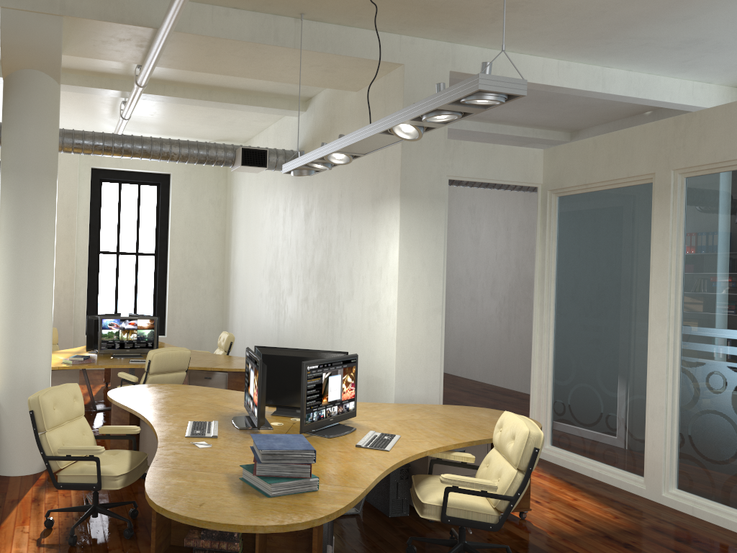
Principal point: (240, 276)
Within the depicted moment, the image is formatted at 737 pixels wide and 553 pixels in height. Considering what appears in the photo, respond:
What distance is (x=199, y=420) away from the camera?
5.02 m

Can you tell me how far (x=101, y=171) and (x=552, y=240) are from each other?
8576 mm

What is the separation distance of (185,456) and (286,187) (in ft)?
21.2

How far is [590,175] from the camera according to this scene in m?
6.48

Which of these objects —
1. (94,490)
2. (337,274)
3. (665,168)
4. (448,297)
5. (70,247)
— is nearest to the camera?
(94,490)

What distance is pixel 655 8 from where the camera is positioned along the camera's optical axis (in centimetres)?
579

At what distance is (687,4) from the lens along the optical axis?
18.7ft

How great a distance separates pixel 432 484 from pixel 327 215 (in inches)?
181

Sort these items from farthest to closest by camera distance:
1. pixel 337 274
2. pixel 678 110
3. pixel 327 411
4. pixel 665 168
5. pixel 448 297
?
pixel 448 297, pixel 678 110, pixel 337 274, pixel 665 168, pixel 327 411

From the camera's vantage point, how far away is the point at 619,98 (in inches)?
297

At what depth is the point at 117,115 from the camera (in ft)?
33.9

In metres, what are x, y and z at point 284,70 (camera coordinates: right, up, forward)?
(0.47, 2.24, 6.92)

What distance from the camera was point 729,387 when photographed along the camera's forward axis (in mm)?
5169

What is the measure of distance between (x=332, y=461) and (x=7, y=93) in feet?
14.3

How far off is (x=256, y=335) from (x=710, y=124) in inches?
282

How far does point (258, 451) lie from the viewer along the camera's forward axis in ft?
11.4

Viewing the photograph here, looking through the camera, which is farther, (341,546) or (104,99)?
(104,99)

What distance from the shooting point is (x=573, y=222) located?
22.2 feet

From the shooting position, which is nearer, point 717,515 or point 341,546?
point 341,546

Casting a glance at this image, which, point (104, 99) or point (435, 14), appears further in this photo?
point (104, 99)

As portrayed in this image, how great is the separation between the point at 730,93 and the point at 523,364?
5276mm

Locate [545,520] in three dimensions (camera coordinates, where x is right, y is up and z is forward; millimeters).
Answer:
(2446, -1960, 5121)

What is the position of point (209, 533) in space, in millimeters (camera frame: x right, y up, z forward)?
(-158, -1301, 3226)
